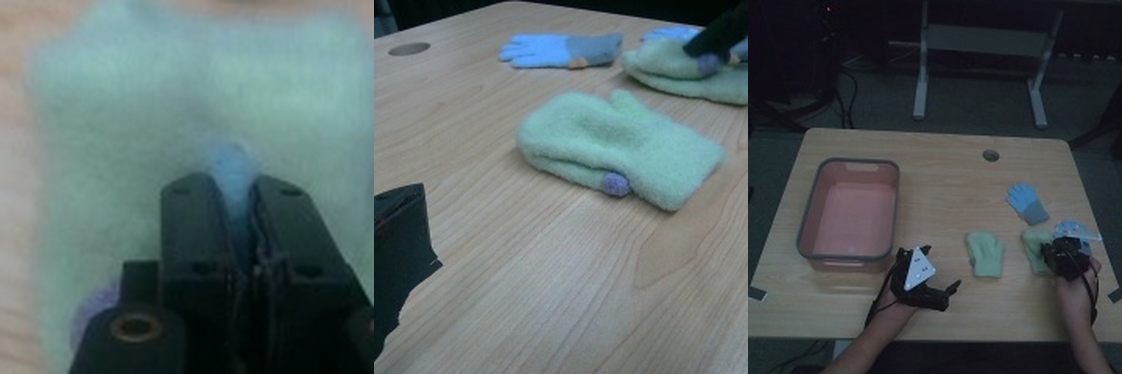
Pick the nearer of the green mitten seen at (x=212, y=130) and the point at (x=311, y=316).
the point at (x=311, y=316)
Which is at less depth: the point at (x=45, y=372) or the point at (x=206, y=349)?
the point at (x=206, y=349)
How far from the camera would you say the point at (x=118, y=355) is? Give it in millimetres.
64 millimeters
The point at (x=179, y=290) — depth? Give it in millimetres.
74 millimeters
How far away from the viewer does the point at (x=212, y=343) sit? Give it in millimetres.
75 millimeters
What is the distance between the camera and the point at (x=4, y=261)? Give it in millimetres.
128 millimeters
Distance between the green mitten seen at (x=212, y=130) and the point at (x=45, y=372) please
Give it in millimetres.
56 millimeters
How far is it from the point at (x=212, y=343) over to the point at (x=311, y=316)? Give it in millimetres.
12 millimeters
